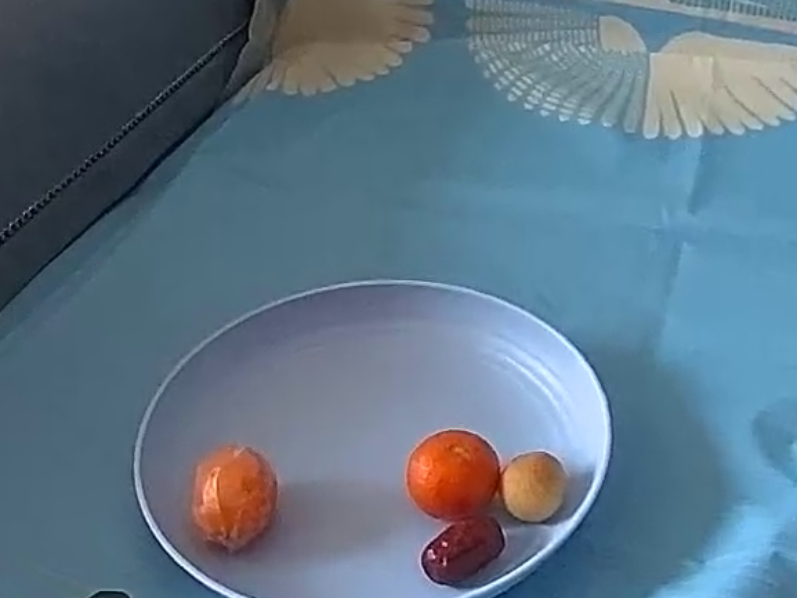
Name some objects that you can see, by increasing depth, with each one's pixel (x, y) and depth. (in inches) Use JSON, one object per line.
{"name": "dark red date", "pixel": [463, 548], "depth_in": 14.9}
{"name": "wrapped orange snack", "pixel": [235, 490], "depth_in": 15.3}
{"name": "orange tangerine", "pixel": [450, 475], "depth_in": 15.7}
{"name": "tan round nut", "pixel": [532, 484], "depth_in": 15.7}

